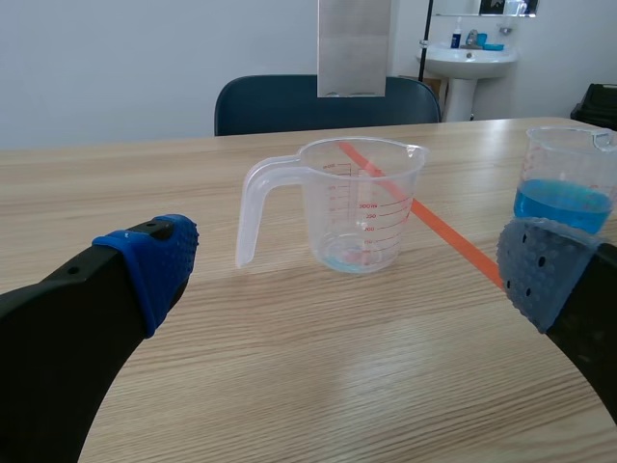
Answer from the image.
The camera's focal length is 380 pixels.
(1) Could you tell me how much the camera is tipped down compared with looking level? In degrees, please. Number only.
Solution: 29
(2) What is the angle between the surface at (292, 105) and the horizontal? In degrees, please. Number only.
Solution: 69
